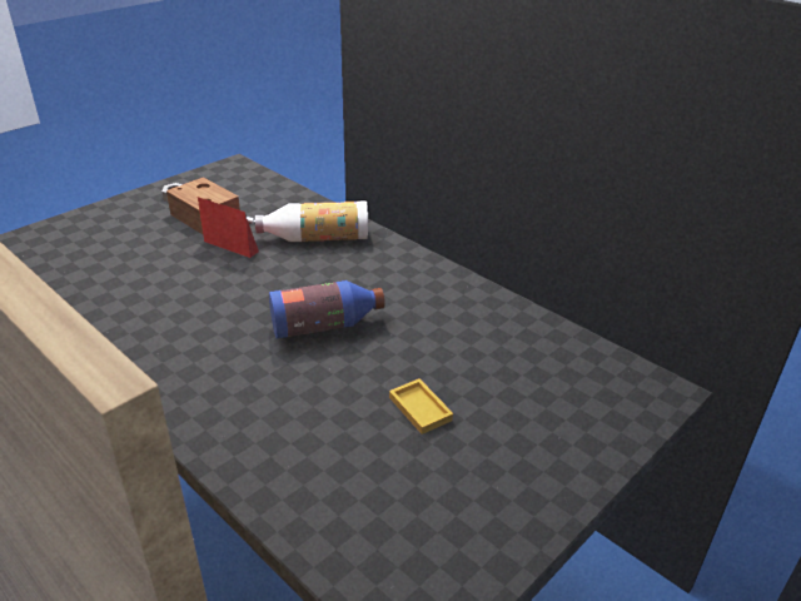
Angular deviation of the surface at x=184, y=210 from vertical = 1°
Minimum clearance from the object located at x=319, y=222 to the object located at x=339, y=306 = 7.1 inches
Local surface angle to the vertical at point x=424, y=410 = 89°
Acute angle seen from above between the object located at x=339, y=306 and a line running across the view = 17°
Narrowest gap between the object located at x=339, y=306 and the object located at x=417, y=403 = 5.4 inches
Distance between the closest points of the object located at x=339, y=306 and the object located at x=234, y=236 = 7.2 inches
